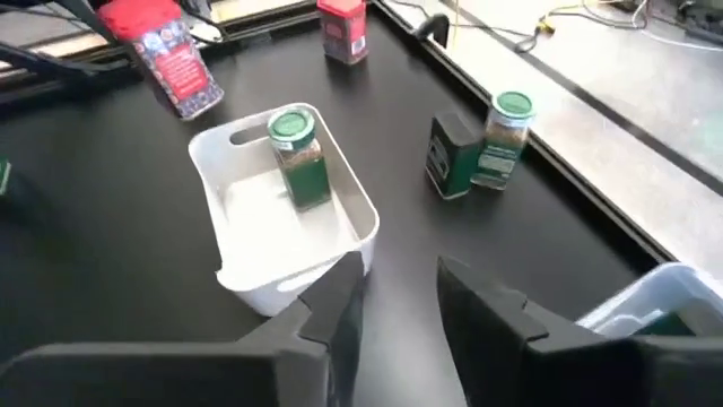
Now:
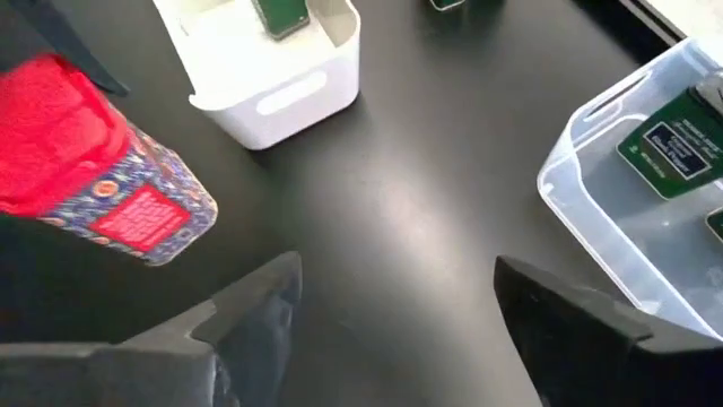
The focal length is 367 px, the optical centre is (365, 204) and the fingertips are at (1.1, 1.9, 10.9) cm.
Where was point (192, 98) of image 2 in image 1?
[219, 274]
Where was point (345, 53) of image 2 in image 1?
[363, 245]
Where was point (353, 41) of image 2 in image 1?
[372, 235]
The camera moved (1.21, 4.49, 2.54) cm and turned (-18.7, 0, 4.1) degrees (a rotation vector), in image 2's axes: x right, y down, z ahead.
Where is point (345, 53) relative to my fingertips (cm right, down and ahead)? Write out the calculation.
In image 1: (363, 245)
Lens distortion: small
Corrected for the turn = (363, 245) rotated by (18.7, 0, -4.1) degrees = (362, 124)
Disparity in y = 124 − 53 = 71 px
Pixels from centre = 124 − 204 = -80 px
Depth = (focal length × move down − pixels from centre × move ahead) / disparity = (367 × 4.49 − (-80) × 2.54) / 71 = (1647.83 − (-203.2)) / 71 = 1851.03 / 71 = 26.1 cm
Right of the camera = (x − centre x) × depth / focal length = (345 − 365) × 26.1 / 367 = -1.4 cm
Down from the camera = (y − centre y) × depth / focal length = (53 − 204) × 26.1 / 367 = -10.7 cm
From the fingertips = (right, down, depth) − fingertips = (-1.4, -10.7, 26.1) − (1.1, 1.9, 10.9) = (-2.5, -12.6, 15.2) cm
Is that point where the fingertips would close? no
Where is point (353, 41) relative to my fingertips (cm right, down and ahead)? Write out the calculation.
In image 1: (372, 235)
Lens distortion: small
Corrected for the turn = (372, 235) rotated by (18.7, 0, -4.1) degrees = (370, 113)
Disparity in y = 113 − 41 = 72 px
Pixels from centre = 113 − 204 = -91 px
Depth = (focal length × move down − pixels from centre × move ahead) / disparity = (367 × 4.49 − (-91) × 2.54) / 72 = (1647.83 − (-231.14)) / 72 = 1878.97 / 72 = 26.1 cm
Right of the camera = (x − centre x) × depth / focal length = (353 − 365) × 26.1 / 367 = -0.9 cm
Down from the camera = (y − centre y) × depth / focal length = (41 − 204) × 26.1 / 367 = -11.6 cm
From the fingertips = (right, down, depth) − fingertips = (-0.9, -11.6, 26.1) − (1.1, 1.9, 10.9) = (-2.0, -13.5, 15.2) cm
Is that point where the fingertips would close? no
